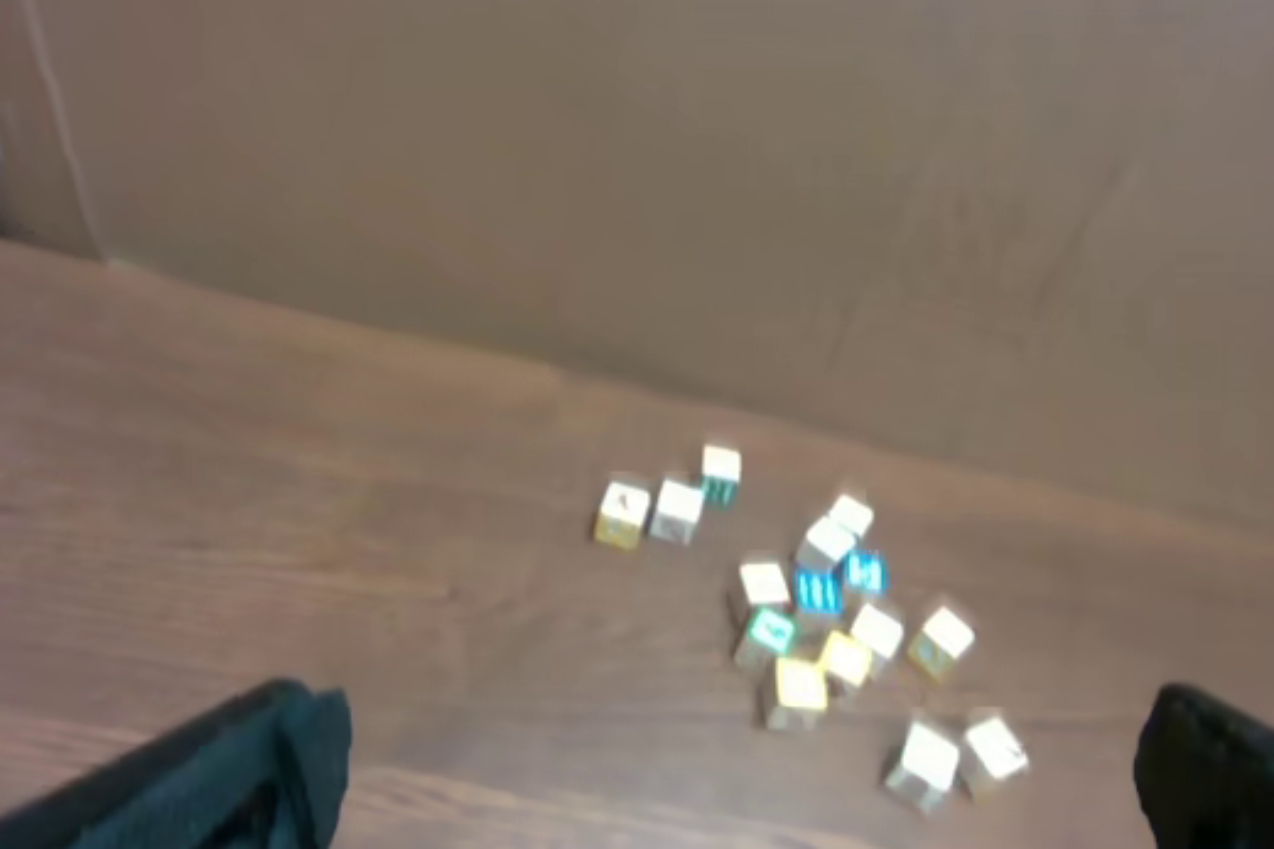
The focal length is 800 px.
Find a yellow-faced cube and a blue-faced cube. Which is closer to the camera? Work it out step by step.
Yellow-faced cube: at (624, 504), depth ≈ 56.4 cm
Blue-faced cube: at (767, 641), depth ≈ 50.8 cm
Depths: 50.8 < 56.4
Closer to the camera: blue-faced cube
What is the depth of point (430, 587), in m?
0.51
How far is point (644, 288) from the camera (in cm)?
67.2
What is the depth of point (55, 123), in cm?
63.2
